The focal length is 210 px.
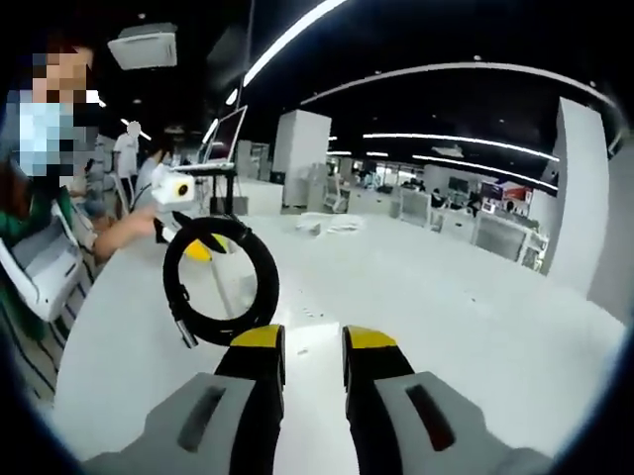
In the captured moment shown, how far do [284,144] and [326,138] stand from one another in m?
1.049

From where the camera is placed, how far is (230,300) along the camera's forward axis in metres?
0.263

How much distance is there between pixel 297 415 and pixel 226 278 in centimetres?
24.4

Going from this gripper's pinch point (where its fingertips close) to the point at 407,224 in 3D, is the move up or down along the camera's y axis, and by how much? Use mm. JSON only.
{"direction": "up", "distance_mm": 119}

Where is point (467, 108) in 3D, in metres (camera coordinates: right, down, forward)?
(2.640, -2.248, 2.416)

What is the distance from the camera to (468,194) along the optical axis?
12.908 ft

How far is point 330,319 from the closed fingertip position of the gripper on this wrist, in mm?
133

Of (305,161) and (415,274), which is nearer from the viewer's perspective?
(415,274)

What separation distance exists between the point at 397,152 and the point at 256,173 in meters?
3.960

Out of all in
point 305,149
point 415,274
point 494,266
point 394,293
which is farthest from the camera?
point 305,149

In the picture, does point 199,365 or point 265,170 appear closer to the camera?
point 199,365

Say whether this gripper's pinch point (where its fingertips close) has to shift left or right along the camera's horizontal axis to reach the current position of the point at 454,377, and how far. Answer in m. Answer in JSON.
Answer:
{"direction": "right", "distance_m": 0.135}

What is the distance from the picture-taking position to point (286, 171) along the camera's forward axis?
15.420 feet

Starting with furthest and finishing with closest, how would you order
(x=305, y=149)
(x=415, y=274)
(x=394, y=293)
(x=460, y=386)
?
1. (x=305, y=149)
2. (x=415, y=274)
3. (x=394, y=293)
4. (x=460, y=386)

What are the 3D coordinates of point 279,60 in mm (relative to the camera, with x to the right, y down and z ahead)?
(-586, -2905, 2514)

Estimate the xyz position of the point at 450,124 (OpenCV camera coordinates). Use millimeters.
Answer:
(2800, -2353, 3238)

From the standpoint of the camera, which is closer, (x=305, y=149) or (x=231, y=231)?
(x=231, y=231)

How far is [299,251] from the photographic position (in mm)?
456

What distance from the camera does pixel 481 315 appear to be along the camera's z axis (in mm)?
252

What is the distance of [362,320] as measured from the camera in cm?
25.3

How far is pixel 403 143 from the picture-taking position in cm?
471.2

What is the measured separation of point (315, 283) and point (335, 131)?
5.983 meters

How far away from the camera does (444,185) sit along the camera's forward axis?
4333 mm

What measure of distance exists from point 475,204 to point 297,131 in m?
4.546

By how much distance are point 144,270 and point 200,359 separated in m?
0.227

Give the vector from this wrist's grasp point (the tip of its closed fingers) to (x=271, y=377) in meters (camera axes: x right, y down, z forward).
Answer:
(-0.028, -0.001, -0.061)

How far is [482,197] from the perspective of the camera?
12.019 ft
